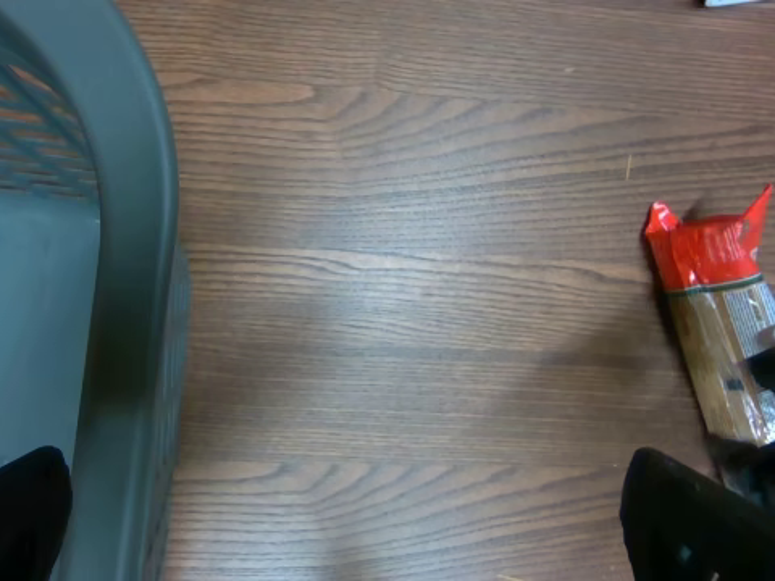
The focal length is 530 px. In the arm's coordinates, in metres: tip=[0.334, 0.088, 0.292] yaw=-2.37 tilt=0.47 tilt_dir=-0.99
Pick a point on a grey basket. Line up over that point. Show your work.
Grey basket: pixel (7, 167)
Where the gripper would land: (298, 336)
Gap right in the image ≈ -0.164 m
Gap up in the image ≈ 0.101 m
Image right, in the arm's axes = (cos(yaw), sin(yaw)) = (cos(-2.37), sin(-2.37)) = (-0.717, -0.697)
Image up, in the arm's axes = (-sin(yaw), cos(yaw)) = (0.697, -0.717)
Move = gap right · image right + gap up · image up = -0.164 · (-0.717, -0.697) + 0.101 · (0.697, -0.717) = (0.188, 0.042) m
Goal = tip + move = (0.334, 0.088) + (0.188, 0.042) = (0.522, 0.130) m
Length of the move = √(0.188² + 0.042²) = 0.193 m
Lined up before moving (within 0.02 m)? 0.193 ≥ 0.02, so no
